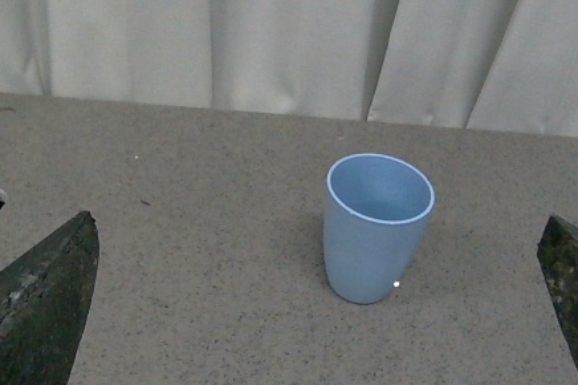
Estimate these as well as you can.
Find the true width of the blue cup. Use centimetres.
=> about 7.1 centimetres
